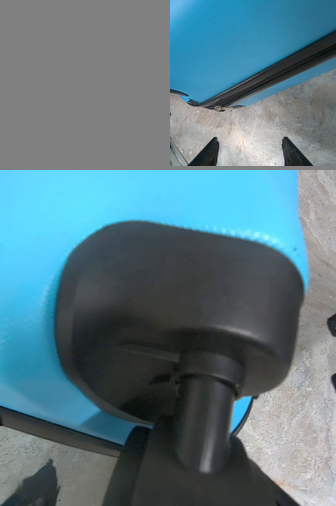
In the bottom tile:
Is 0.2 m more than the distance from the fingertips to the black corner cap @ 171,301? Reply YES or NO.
YES
